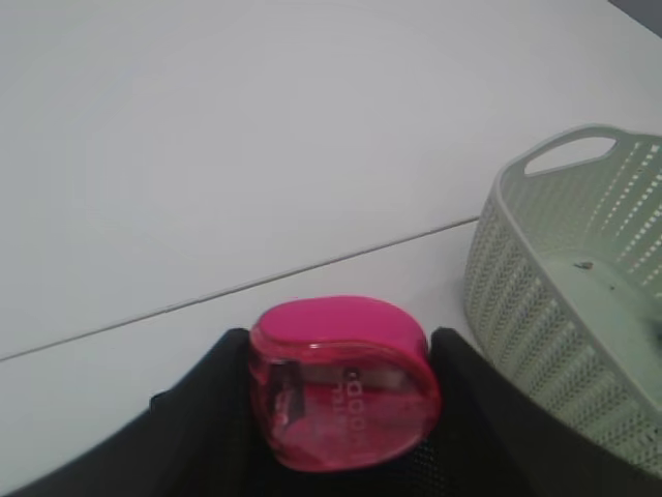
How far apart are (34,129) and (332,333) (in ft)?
1.03

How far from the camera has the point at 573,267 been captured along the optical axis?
325 millimetres

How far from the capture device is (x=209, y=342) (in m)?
0.26

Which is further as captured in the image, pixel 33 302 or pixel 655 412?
pixel 33 302

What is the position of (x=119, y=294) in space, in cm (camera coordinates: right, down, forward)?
(-11.0, 3.3, 26.5)

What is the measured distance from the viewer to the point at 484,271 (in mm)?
252

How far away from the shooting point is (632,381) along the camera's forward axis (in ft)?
0.58

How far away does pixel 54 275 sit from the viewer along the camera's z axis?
0.27 metres

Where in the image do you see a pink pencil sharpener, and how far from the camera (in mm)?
[341, 378], 102 mm

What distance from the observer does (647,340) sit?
0.30 m

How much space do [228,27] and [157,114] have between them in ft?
0.45

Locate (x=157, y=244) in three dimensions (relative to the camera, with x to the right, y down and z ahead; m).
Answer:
(-0.099, 0.007, 0.289)

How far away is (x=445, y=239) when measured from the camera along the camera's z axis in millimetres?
325

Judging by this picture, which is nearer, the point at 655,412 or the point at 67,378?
the point at 655,412

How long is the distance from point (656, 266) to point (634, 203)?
0.136ft

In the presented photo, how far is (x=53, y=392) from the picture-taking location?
0.23 metres

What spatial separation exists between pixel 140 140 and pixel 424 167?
19.8 cm

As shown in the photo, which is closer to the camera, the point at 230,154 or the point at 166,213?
the point at 166,213
